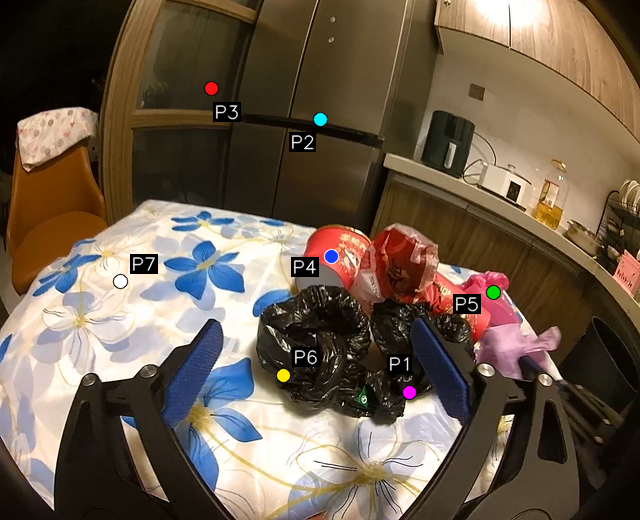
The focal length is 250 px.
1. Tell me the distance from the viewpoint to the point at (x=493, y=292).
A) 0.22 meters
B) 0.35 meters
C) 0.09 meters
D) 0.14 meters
A
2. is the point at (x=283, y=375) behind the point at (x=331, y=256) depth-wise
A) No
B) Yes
A
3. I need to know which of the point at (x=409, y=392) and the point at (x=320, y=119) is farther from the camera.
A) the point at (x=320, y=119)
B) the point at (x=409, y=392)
A
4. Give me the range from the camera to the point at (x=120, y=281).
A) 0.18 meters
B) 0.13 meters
A
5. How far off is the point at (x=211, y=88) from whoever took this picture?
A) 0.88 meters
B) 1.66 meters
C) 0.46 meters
A
